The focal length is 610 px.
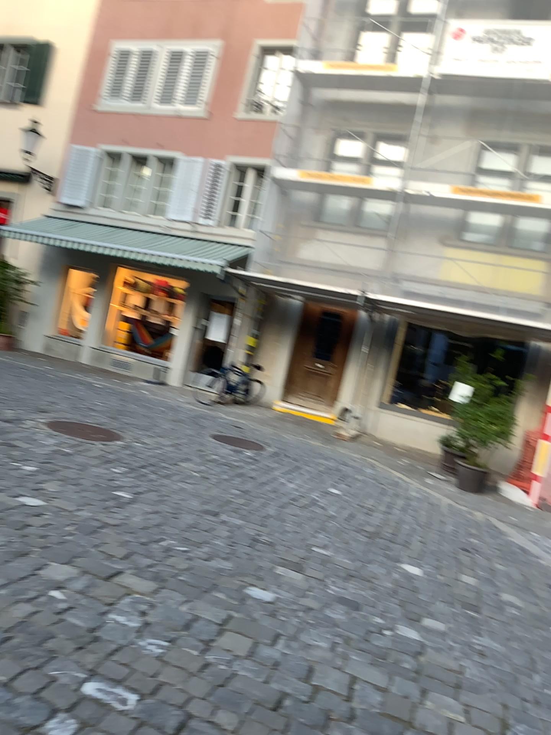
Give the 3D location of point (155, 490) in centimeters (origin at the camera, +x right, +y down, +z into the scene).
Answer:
(-91, 100, 464)

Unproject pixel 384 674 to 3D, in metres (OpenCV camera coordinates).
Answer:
(0.48, 1.38, 2.66)

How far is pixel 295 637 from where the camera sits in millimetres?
2791

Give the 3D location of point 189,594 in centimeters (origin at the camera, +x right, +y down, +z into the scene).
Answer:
(-41, 114, 296)

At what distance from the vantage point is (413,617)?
3.39 meters

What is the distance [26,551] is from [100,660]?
3.12 ft

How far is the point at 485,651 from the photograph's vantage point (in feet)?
10.4

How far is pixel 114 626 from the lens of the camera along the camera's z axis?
249 cm

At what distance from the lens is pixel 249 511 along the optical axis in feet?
15.7

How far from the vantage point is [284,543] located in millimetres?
4188

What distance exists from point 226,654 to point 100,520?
1481 mm

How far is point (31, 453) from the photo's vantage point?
478 cm

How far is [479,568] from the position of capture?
4.76 meters

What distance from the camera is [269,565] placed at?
3.66 meters
